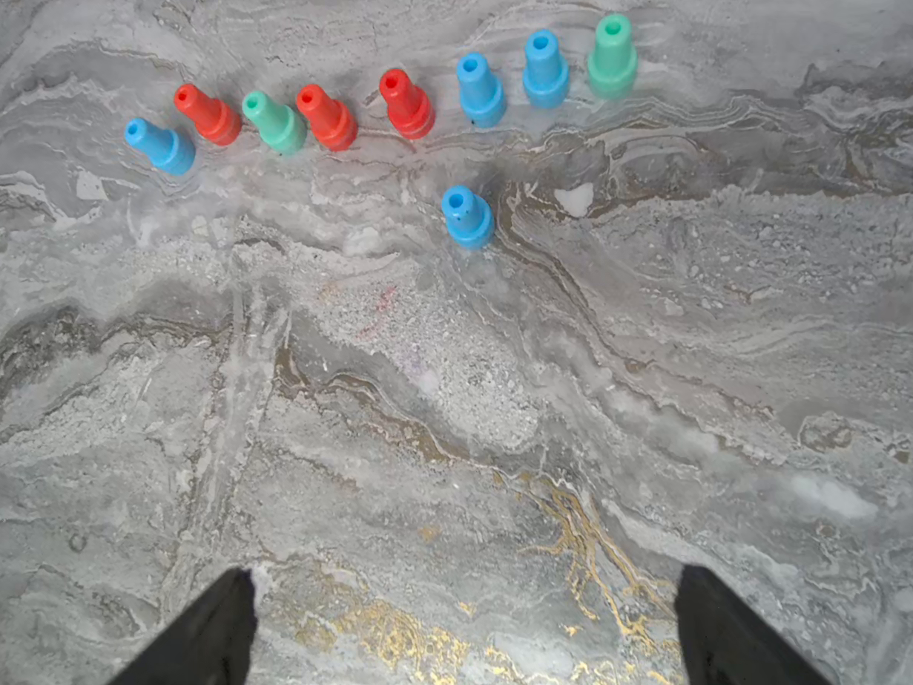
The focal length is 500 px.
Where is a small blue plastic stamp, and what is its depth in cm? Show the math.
Location: (463, 208)
Edge pixels: (461, 185), (477, 249)
Size in the image = √((477 − 461)² + (249 − 185)²) = 66 px
Real size ≈ 3.6 cm
Depth = focal length × real size / size in the image = 500 × 3.6 / 66 = 27.3 cm
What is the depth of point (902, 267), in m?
0.233
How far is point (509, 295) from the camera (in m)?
0.278
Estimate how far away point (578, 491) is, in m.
0.252
